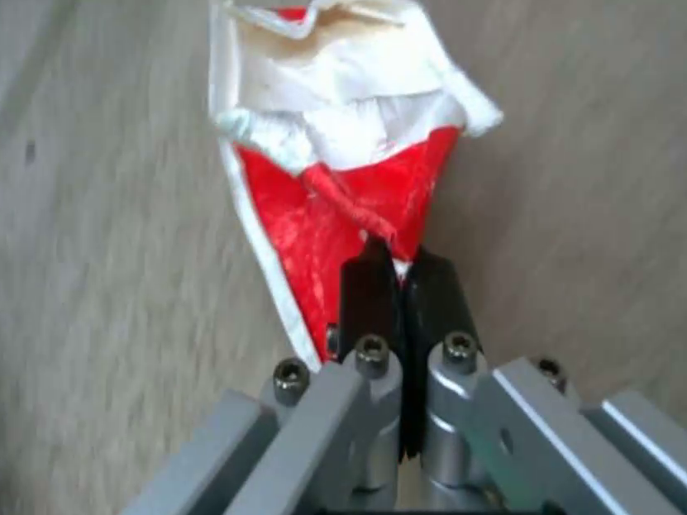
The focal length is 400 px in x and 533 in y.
<question>What is the range offset of pixel x=38, y=263 behind pixel x=610, y=262?</question>
<answer>16 cm</answer>
<question>I'd like to know which is nearer the camera: pixel x=97, y=349 or pixel x=675, y=37.</question>
<answer>pixel x=675, y=37</answer>
<question>Need to know if pixel x=646, y=386 is further from the camera than pixel x=109, y=441. Answer yes or no.</question>
<answer>no</answer>
<question>Please tell me the depth of pixel x=169, y=283 as seen from the camera.</question>
<answer>24 cm</answer>
